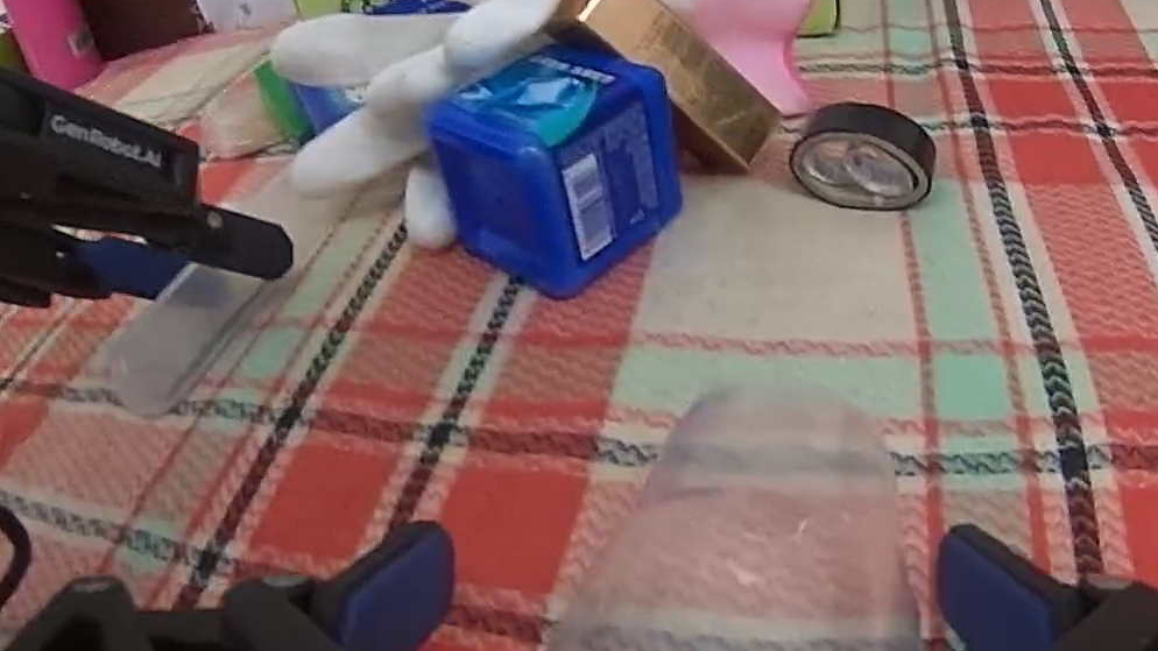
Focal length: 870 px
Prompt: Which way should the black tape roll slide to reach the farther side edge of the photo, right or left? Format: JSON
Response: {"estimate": "left"}

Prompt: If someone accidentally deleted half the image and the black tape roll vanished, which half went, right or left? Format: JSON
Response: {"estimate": "right"}

